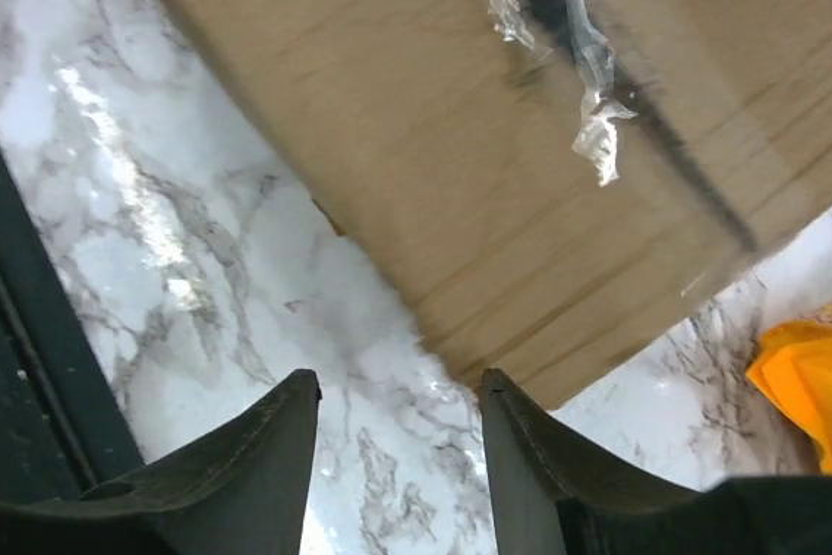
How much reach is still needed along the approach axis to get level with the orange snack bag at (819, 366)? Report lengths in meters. 0.086 meters.
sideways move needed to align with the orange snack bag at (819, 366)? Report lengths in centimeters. Right: 21.6 centimeters.
